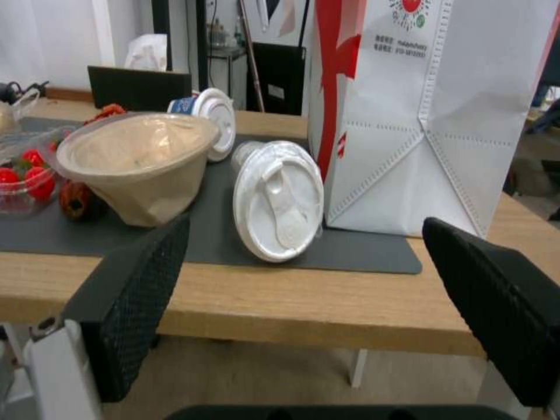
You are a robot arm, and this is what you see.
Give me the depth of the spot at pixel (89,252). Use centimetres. 28.2
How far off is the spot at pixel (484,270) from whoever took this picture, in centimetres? 8.7
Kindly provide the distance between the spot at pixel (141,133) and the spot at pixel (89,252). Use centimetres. 16.1
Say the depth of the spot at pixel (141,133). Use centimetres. 39.7
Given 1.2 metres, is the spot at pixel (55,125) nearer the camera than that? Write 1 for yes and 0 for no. 1
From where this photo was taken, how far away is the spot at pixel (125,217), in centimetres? 30.7
